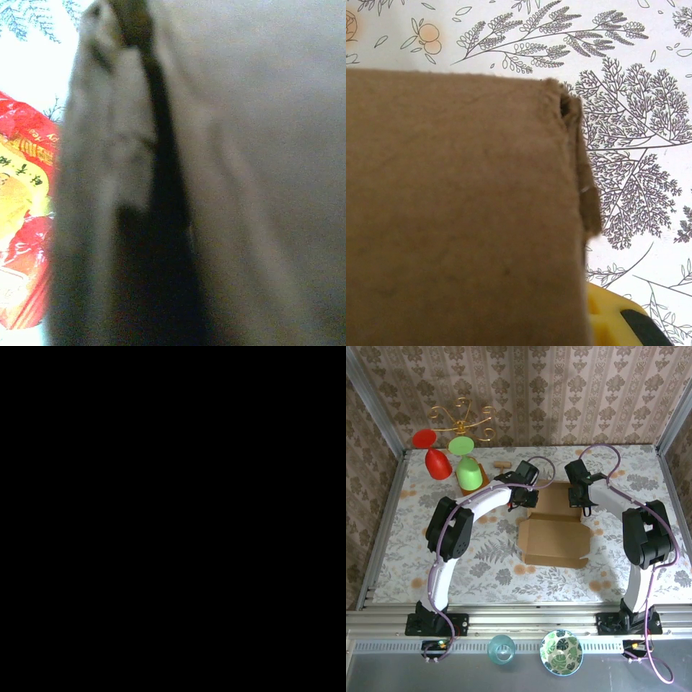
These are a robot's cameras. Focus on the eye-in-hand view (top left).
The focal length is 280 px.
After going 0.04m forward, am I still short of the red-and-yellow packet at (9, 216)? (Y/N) N
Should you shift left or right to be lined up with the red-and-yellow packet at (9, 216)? From what I can see, left.
